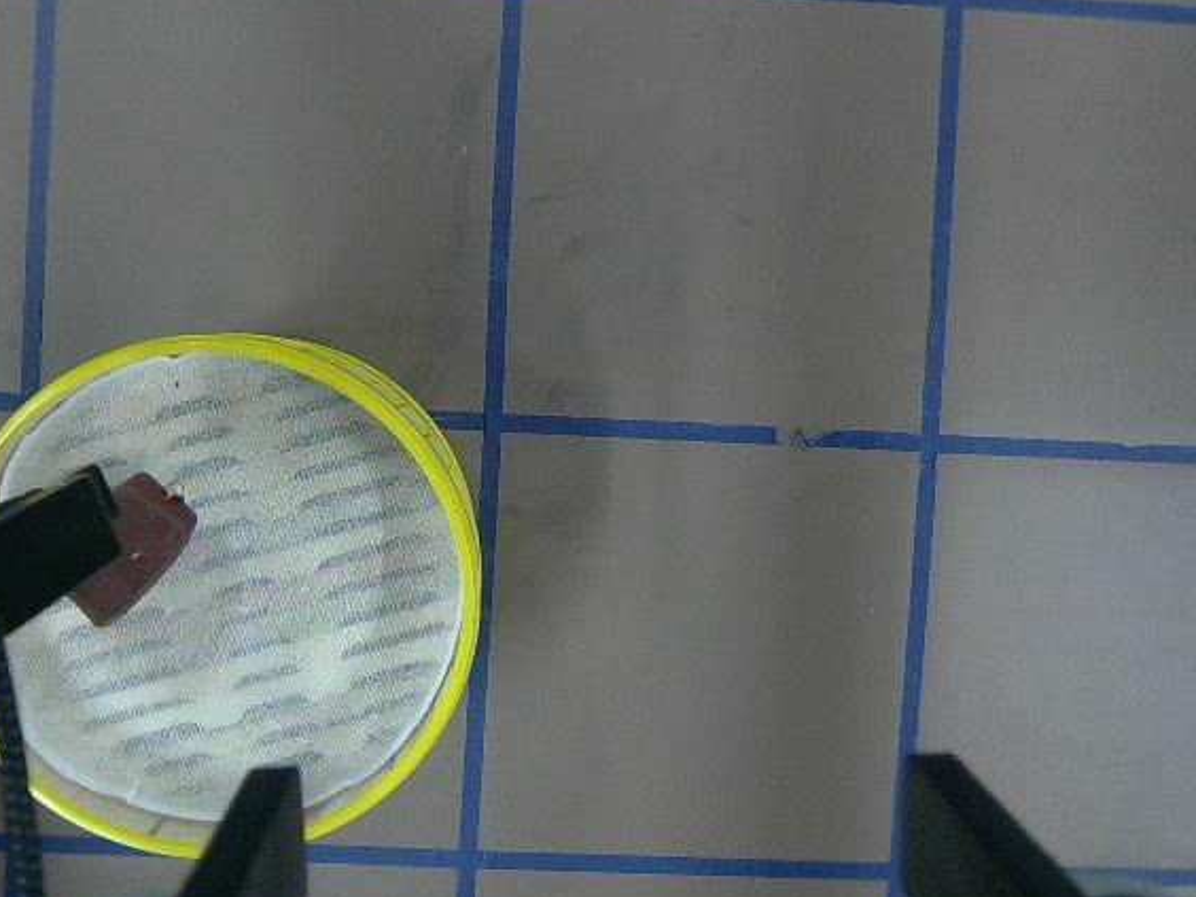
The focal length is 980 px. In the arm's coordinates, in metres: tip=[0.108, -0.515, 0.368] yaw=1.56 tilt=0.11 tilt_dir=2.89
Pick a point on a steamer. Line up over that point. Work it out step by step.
Steamer: at (456, 524)
Going straight down, the gripper lands at: (530, 533)
Error right in the image ≈ -0.034 m
Error up in the image ≈ 0.017 m
Image right, in the arm's axes = (cos(yaw), sin(yaw)) = (cos(1.56), sin(1.56)) = (0.011, 1.000)
Image up, in the arm's axes = (-sin(yaw), cos(yaw)) = (-1.000, 0.011)
Move = error right × image right + error up × image up = -0.034 × (0.011, 1.000) + 0.017 × (-1.000, 0.011) = (-0.017, -0.034) m
Goal = tip + move = (0.108, -0.515) + (-0.017, -0.034) = (0.091, -0.549) m
Length of the move = √((-0.017)² + (-0.034)²) = 0.038 m
Lined up to begin with (within 0.02 m)? 0.038 ≥ 0.02, so no
